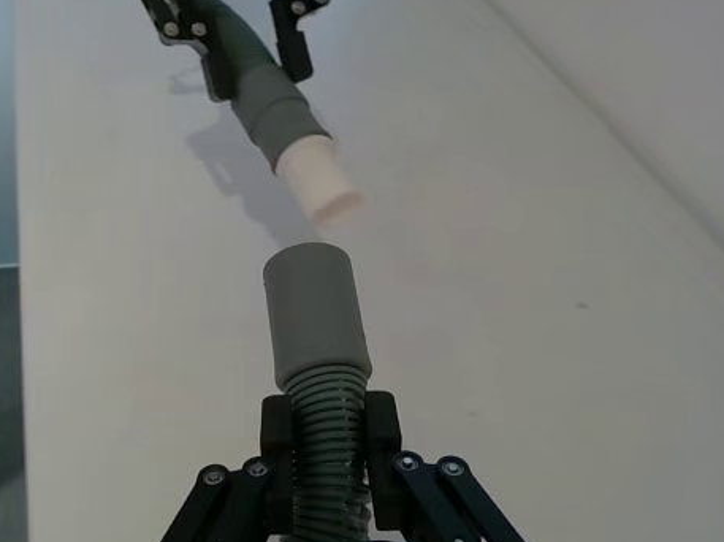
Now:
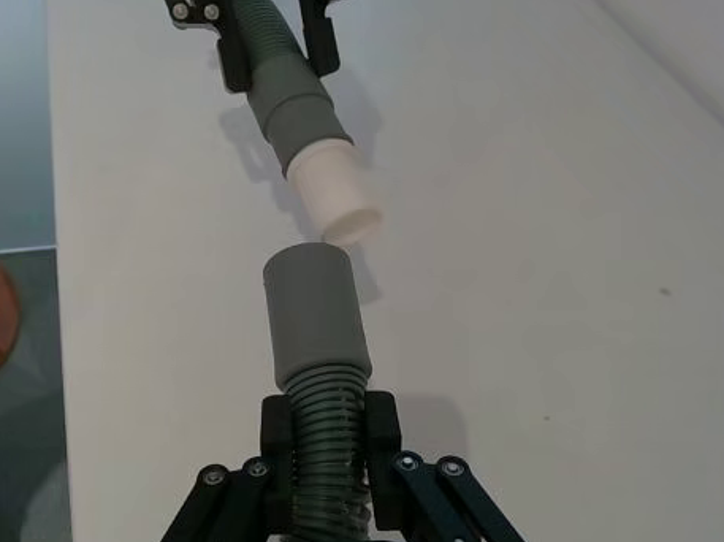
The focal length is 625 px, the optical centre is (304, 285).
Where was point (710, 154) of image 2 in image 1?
[627, 185]
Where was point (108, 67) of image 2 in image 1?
[73, 83]
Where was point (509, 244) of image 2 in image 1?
[445, 258]
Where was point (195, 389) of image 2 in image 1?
[149, 378]
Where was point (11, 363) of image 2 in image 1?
out of view
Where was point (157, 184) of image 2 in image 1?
[118, 192]
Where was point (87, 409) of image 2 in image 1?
[46, 395]
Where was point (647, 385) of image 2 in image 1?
[564, 385]
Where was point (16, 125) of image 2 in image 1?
out of view
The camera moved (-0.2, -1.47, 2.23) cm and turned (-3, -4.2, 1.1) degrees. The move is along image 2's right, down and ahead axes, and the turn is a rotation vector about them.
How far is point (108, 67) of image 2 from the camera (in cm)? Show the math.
Match in image 1: (73, 83)
Lens distortion: small
Corrected for the turn = (73, 83) rotated by (3, 4.2, -1.1) degrees = (116, 56)
Shift in y = 56 - 67 = -11 px
Pixels from centre = 56 - 285 = -229 px
Depth = (focal length * move down - pixels from centre * move ahead) / shift = (625 * (-1.47) - (-229) * 2.23) / (-11) = (-918.75 - (-510.67)) / (-11) = -408.08 / (-11) = 37.1 cm
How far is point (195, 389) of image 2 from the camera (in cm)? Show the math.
Match in image 1: (149, 378)
Lens distortion: small
Corrected for the turn = (149, 378) rotated by (3, 4.2, -1.1) degrees = (199, 346)
Shift in y = 346 - 389 = -43 px
Pixels from centre = 346 - 285 = 61 px
Depth = (focal length * move down - pixels from centre * move ahead) / shift = (625 * (-1.47) - 61 * 2.23) / (-43) = (-918.75 - 136.03) / (-43) = -1054.78 / (-43) = 24.5 cm
